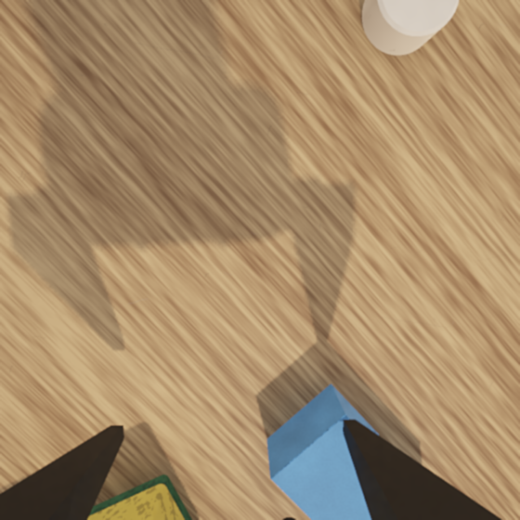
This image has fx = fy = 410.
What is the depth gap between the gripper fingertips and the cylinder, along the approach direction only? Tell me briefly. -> 0.01 meters in the pointing direction.
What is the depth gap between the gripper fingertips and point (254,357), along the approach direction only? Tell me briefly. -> 0.03 meters in the pointing direction.
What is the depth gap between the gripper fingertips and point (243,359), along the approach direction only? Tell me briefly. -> 0.03 meters in the pointing direction.
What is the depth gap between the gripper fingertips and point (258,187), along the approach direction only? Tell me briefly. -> 0.03 meters in the pointing direction.
